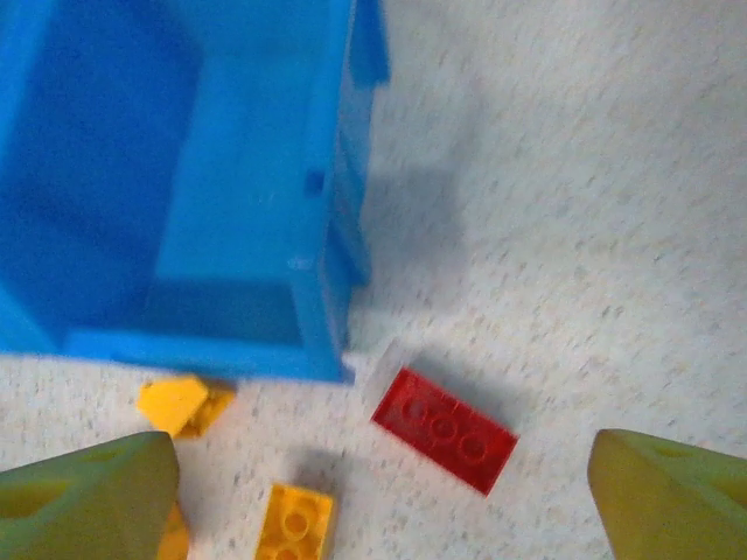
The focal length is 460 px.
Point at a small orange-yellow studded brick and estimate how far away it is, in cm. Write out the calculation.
Pixel: (299, 518)
Edges: (265, 521), (332, 533)
Size in the image = √((332 − 265)² + (533 − 521)²) = 68 px
Actual size ≈ 3.3 cm
Depth = focal length × actual size / size in the image = 460 × 3.3 / 68 = 22.3 cm
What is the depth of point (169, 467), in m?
0.091
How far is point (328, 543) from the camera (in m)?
0.221
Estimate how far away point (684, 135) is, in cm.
26.2
